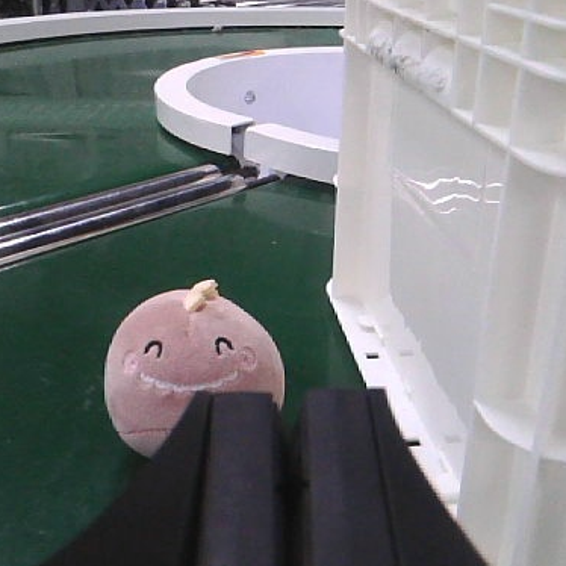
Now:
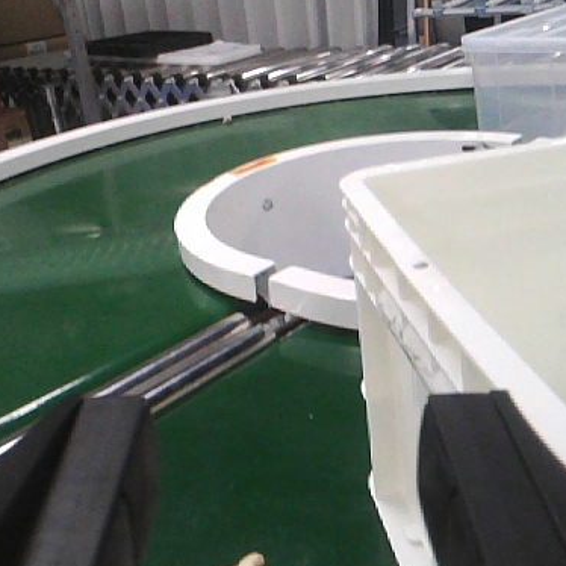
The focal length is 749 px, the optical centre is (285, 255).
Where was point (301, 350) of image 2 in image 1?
[270, 200]
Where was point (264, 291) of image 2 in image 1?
[239, 142]
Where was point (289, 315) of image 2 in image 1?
[263, 171]
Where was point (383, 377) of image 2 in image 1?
[358, 165]
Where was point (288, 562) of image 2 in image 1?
hidden
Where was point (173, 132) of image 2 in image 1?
[160, 32]
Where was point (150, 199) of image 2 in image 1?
[131, 76]
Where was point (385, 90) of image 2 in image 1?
hidden
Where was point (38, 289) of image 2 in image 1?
[6, 128]
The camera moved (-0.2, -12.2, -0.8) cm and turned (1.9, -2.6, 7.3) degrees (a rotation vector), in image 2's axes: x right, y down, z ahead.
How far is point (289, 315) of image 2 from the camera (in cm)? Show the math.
In image 1: (263, 171)
Lens distortion: small
Corrected for the turn = (263, 171) rotated by (-1.9, 2.6, -7.3) degrees = (288, 197)
Disparity in y = 197 - 315 = -118 px
Pixels from centre = 197 - 255 = -58 px
Depth = (focal length · move down - pixels from centre · move ahead) / disparity = (749 · (-12.2) - (-58) · (-0.8)) / (-118) = (-9137.8 - 46.4) / (-118) = -9184.2 / (-118) = 77.8 cm
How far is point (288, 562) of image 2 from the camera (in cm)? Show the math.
In image 1: hidden, so can't triangulate
Depth by eye ≈ 46.9 cm
